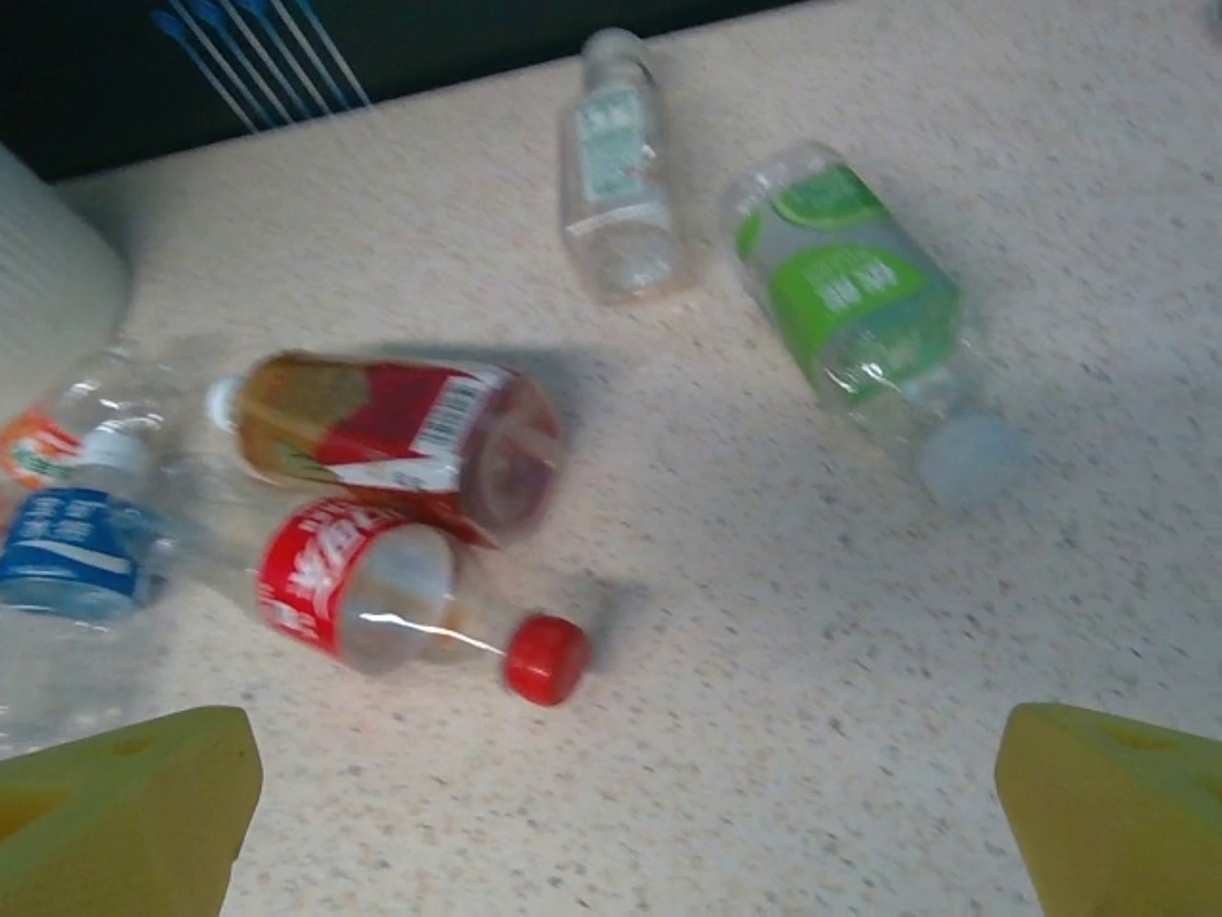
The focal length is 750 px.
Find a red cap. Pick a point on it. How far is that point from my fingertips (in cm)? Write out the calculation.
Where the fingertips would meet: at (624, 743), depth ≈ 9.3 cm
Red cap: at (548, 654), depth ≈ 25.1 cm
Forward = object depth − fingertip depth = 25.1 − 9.3 = 15.8 cm
Right of the fingertips ≈ -2.3 cm
Down from the fingertips ≈ 2.8 cm
Straight-line distance = √(forward² + right² + down²) = √(15.8² + (-2.3)² + 2.8²) = 16.2 cm
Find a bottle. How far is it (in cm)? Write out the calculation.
Pixel: (863, 310)
Edge pixels: (806, 377), (950, 280)
Span in the image = √((950 − 806)² + (377 − 280)²) = 174 px
Actual span ≈ 5.9 cm
Depth = focal length × actual span ÷ span in the image = 750 × 5.9 ÷ 174 = 25.4 cm
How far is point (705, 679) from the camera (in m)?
0.273
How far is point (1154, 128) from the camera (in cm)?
32.2
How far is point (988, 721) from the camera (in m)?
0.237
